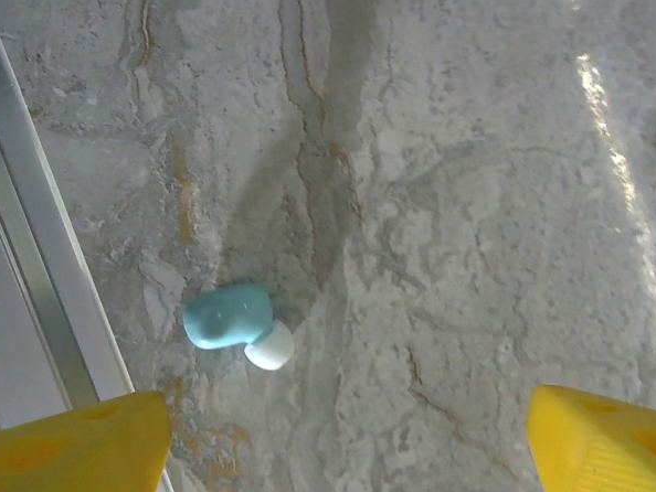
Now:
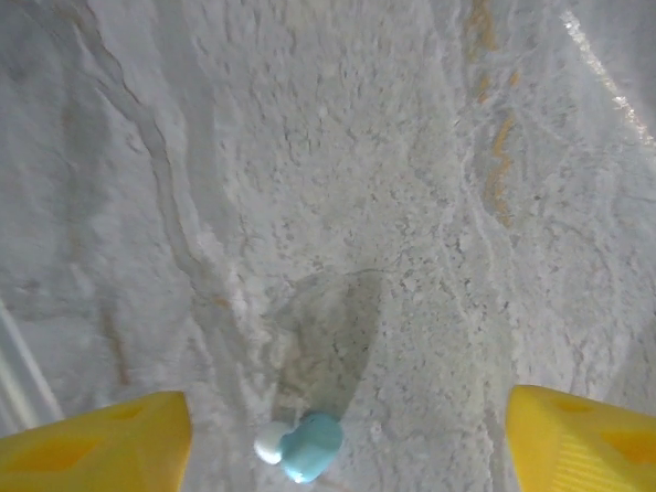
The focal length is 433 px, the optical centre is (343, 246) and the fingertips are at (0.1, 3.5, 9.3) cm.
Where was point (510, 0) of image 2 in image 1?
out of view
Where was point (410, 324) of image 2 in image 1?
[576, 226]
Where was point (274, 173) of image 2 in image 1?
[445, 0]
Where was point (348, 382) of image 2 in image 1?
[484, 284]
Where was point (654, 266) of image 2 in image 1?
out of view
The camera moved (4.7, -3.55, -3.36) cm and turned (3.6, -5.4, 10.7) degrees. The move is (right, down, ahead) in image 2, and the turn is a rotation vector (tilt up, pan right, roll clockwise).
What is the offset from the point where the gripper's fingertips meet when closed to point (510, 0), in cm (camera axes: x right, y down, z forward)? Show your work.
Same point in image 1: out of view, so can't triangulate
Depth ≈ 13.2 cm
Right of the camera = (x - centre x) * depth / focal length = (510 - 343) * 13.2 / 433 = 5.1 cm
Down from the camera = (y - centre y) * depth / focal length = (0 - 246) * 13.2 / 433 = -7.5 cm
Offset = (right, down, depth) - fingertips = (5.1, -7.5, 13.2) - (0.1, 3.5, 9.3) = (5.0, -11.0, 3.9) cm
Between the fingers? no
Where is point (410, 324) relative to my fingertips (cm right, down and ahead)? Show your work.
Same point in image 1: (576, 226)
Lens distortion: small
Corrected for the turn = (576, 226) rotated by (-3.6, 5.4, -10.7) degrees = (624, 204)
Shift in x = 624 - 410 = 214 px
Pixels from centre = 624 - 343 = 281 px
Depth = (focal length * move right - pixels from centre * move ahead) / shift = (433 * 4.7 - 281 * (-3.36)) / 214 = (2035.1 - (-944.16)) / 214 = 2979.26 / 214 = 13.9 cm
Right of the camera = (x - centre x) * depth / focal length = (410 - 343) * 13.9 / 433 = 2.2 cm
Down from the camera = (y - centre y) * depth / focal length = (324 - 246) * 13.9 / 433 = 2.5 cm
Offset = (right, down, depth) - fingertips = (2.2, 2.5, 13.9) - (0.1, 3.5, 9.3) = (2.1, -1.0, 4.6) cm
Between the fingers? no
